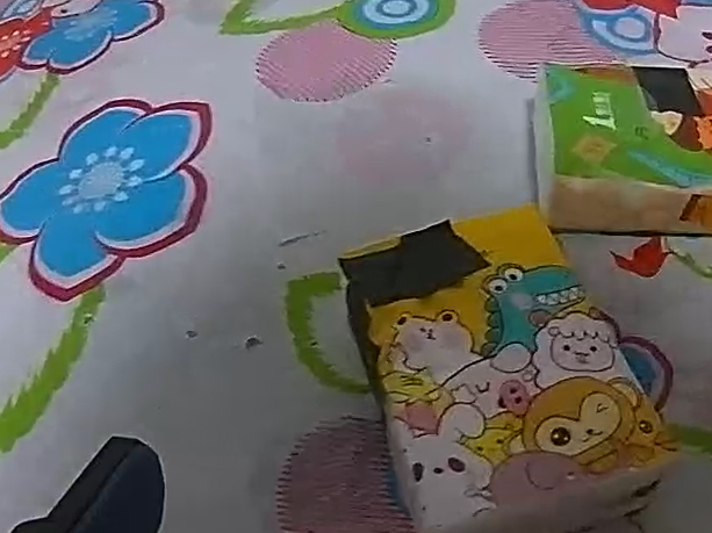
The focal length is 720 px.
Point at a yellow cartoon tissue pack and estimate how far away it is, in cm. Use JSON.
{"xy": [504, 382], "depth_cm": 14.1}
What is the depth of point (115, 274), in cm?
19.7
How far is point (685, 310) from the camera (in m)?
0.18
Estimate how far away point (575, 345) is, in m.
0.15
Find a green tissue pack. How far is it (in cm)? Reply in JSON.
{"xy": [667, 149], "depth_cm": 19.4}
